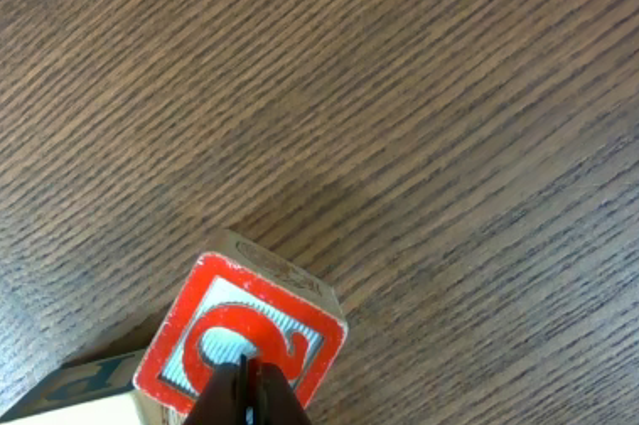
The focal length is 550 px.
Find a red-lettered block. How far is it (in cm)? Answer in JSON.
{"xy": [258, 309], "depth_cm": 9.5}
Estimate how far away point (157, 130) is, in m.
0.127
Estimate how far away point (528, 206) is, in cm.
12.3
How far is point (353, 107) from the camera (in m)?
0.124
